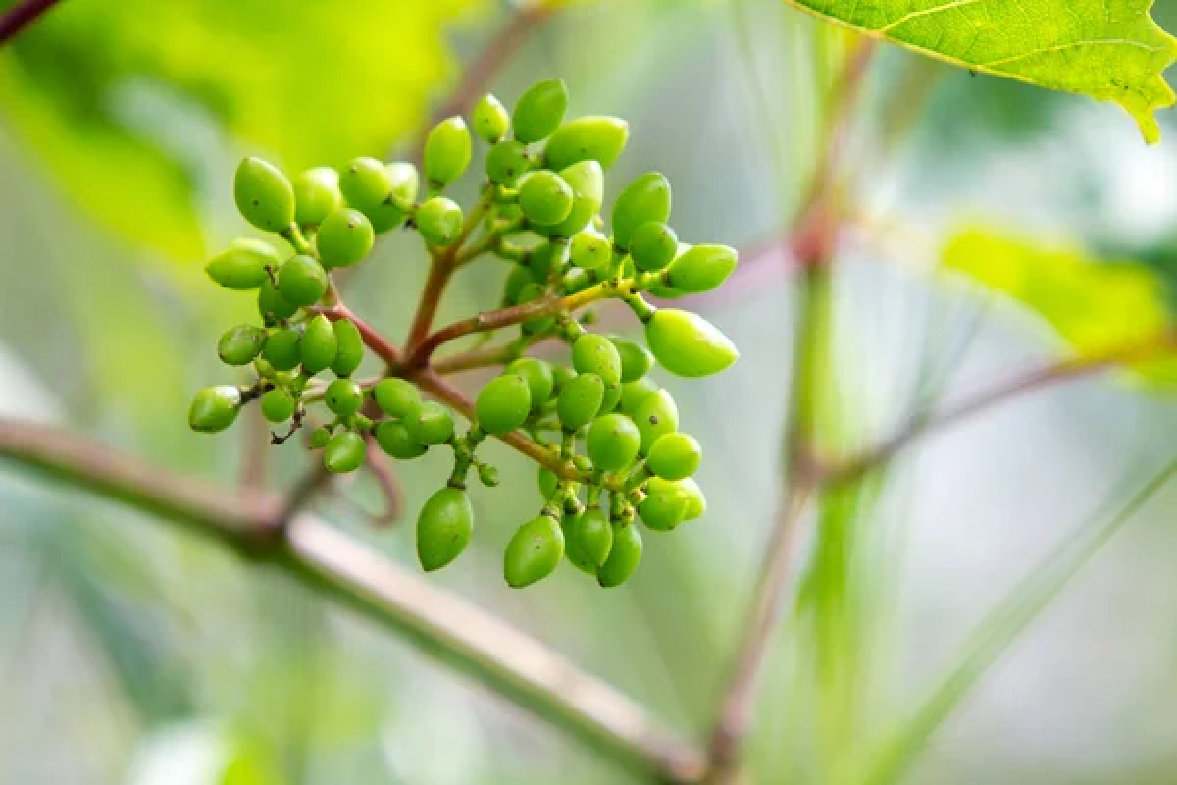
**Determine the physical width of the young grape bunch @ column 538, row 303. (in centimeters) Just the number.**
4.4

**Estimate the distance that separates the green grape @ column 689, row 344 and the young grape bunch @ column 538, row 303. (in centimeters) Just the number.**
1.3

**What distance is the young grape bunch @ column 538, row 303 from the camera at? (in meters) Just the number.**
0.164

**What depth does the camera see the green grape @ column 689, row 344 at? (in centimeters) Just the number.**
16.4

